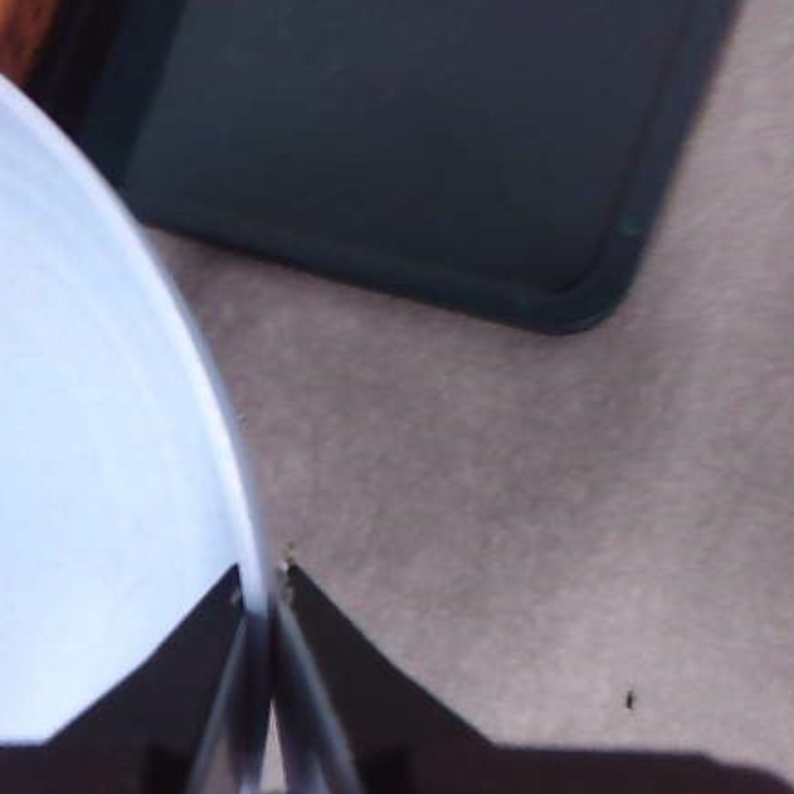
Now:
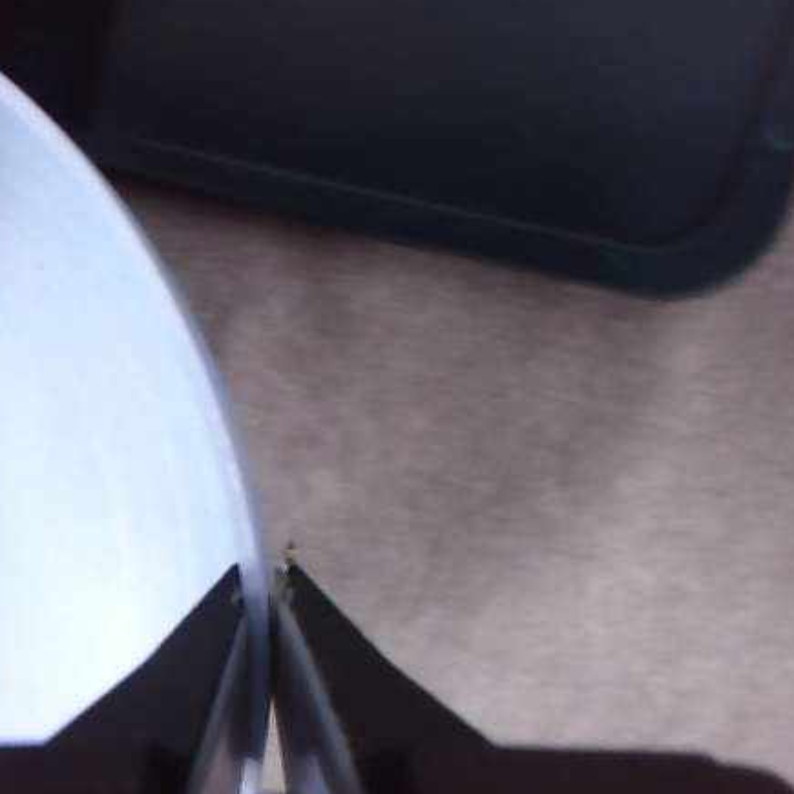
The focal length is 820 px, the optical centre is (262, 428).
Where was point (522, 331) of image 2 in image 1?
[452, 353]
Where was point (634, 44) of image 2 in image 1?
[535, 162]
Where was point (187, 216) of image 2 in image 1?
[199, 258]
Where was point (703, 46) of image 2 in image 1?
[580, 167]
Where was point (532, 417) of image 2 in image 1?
[457, 415]
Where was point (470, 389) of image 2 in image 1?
[412, 394]
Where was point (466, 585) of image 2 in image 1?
[403, 543]
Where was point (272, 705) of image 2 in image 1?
on the gripper
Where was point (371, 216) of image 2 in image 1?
[345, 264]
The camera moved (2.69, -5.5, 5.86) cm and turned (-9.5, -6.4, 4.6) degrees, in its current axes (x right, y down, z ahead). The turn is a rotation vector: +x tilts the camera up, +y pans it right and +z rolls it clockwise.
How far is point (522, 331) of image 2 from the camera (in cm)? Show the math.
Match in image 1: (452, 353)
Lens distortion: small
With the camera's turn undone = (452, 353) rotated by (9.5, 6.4, -4.6) degrees = (547, 187)
Shift in y = 187 - 331 = -144 px
Pixels from centre = 187 - 428 = -241 px
Depth = (focal length × move down - pixels from centre × move ahead) / shift = (820 × (-5.5) - (-241) × 5.86) / (-144) = (-4510 - (-1412.26)) / (-144) = -3097.74 / (-144) = 21.5 cm
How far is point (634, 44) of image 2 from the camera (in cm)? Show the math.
Match in image 1: (535, 162)
Lens distortion: small
With the camera's turn undone = (535, 162) rotated by (9.5, 6.4, -4.6) degrees = (636, -44)
Shift in y = -44 - 44 = -88 px
Pixels from centre = -44 - 428 = -472 px
Depth = (focal length × move down - pixels from centre × move ahead) / shift = (820 × (-5.5) - (-472) × 5.86) / (-88) = (-4510 - (-2765.92)) / (-88) = -1744.08 / (-88) = 19.8 cm
